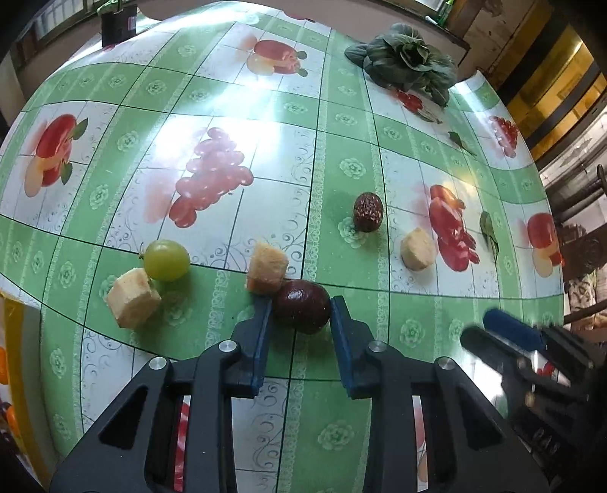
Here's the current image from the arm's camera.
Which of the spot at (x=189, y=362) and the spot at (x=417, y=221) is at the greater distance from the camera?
spot at (x=417, y=221)
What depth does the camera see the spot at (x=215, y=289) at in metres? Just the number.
0.128
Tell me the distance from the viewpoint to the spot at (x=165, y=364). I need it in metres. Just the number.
0.065
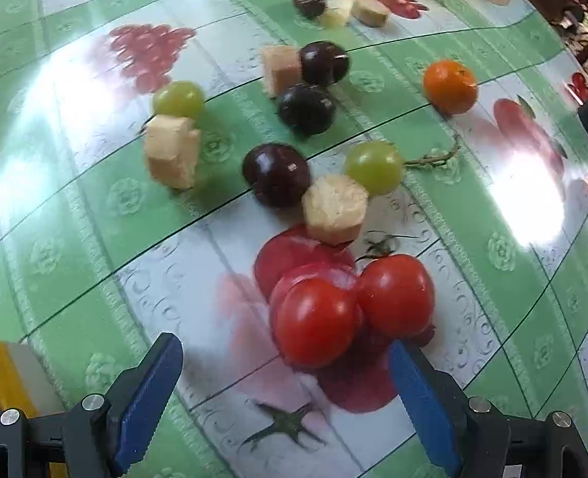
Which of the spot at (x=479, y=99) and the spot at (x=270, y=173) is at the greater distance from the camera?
spot at (x=479, y=99)
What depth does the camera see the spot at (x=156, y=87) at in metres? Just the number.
0.156
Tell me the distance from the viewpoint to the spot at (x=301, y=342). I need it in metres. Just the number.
0.107
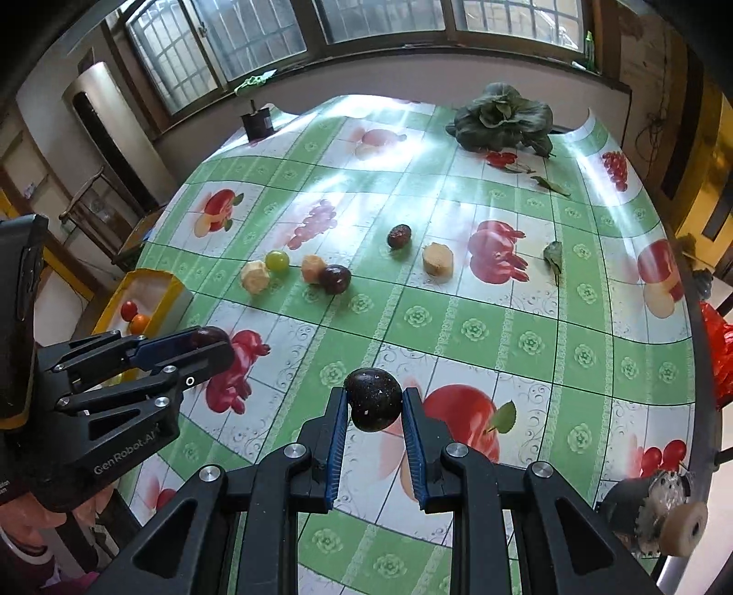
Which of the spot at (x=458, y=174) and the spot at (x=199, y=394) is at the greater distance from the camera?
spot at (x=458, y=174)
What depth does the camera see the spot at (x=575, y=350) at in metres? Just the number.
0.189
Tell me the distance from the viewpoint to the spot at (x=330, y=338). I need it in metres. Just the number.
0.245
